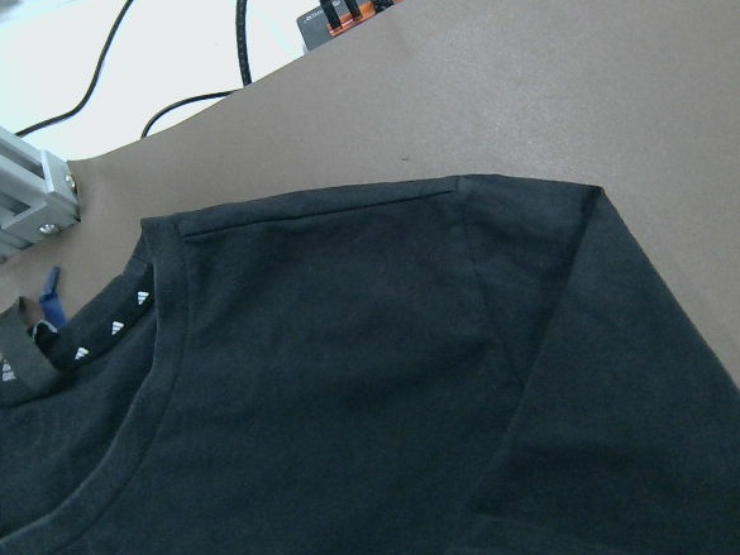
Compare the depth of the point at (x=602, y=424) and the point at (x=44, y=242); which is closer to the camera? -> point at (x=602, y=424)
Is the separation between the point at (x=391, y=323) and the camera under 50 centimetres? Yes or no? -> Yes
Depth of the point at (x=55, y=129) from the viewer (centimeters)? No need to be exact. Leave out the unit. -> 47
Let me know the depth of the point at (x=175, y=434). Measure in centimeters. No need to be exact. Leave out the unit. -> 25
